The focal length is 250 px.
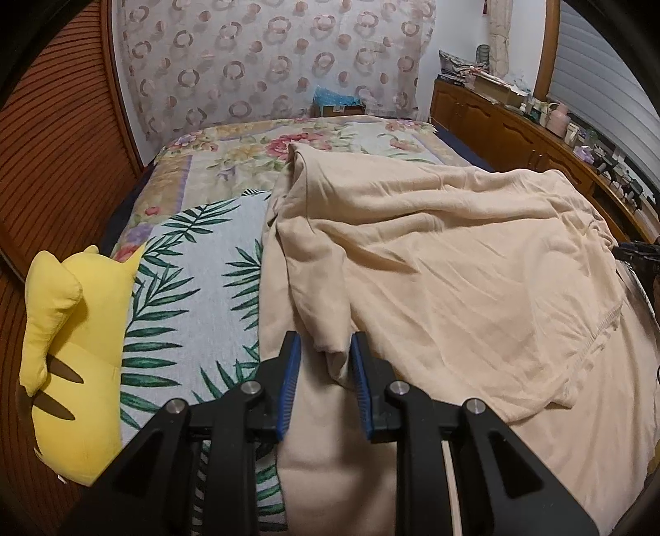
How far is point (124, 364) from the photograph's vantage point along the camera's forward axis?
0.111m

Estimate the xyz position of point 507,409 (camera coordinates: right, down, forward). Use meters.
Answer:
(0.099, 0.074, 0.097)

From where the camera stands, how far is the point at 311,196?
0.160m

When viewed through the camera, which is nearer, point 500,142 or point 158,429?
point 158,429

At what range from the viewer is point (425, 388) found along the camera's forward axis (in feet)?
0.333

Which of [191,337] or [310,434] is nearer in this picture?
[310,434]

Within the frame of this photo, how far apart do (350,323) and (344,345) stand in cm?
1.4

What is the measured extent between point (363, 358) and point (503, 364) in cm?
9.6

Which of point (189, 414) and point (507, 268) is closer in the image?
point (189, 414)

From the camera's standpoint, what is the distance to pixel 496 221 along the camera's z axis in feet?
0.649

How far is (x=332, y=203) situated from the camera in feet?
0.524

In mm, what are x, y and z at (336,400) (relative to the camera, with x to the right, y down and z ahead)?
(4, 59, 107)

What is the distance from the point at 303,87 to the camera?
1.470 metres

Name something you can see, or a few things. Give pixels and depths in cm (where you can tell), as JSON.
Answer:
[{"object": "leaf-print blanket", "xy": [194, 289], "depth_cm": 14.9}, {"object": "cream garment", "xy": [454, 256], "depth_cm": 16.4}, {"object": "floral bedspread", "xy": [231, 161], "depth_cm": 81.7}, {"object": "yellow plush toy", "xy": [70, 330]}]

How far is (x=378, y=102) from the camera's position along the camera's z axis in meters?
1.643

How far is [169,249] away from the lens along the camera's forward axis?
0.170 metres

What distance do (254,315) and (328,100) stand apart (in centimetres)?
187.1

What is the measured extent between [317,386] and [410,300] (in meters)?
0.070
